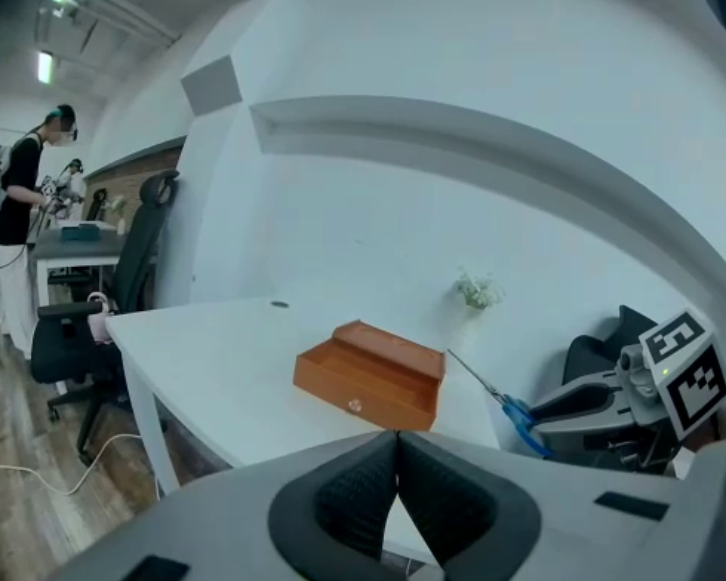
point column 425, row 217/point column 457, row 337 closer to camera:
Point column 457, row 337.
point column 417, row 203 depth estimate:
768mm.
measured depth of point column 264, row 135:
986mm.
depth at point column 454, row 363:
615mm.
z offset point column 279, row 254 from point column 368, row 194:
142mm.
